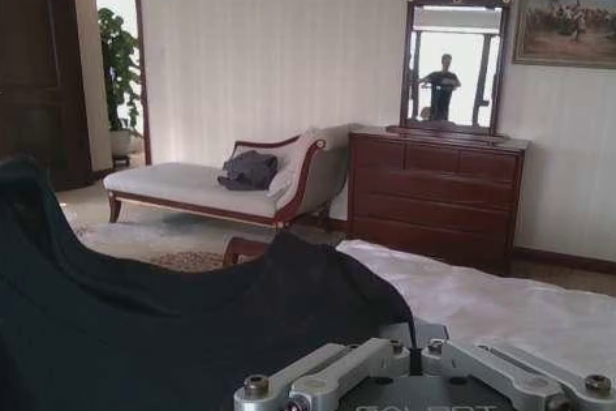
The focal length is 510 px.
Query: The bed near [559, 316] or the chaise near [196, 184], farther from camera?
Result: The chaise.
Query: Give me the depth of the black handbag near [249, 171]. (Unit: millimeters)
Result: Approximately 3712mm.
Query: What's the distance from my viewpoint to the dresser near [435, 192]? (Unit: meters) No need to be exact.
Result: Approximately 3.37m.
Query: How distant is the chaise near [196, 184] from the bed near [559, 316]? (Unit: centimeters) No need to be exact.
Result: Approximately 301cm.
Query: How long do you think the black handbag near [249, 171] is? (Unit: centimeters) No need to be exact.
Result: Approximately 42cm.
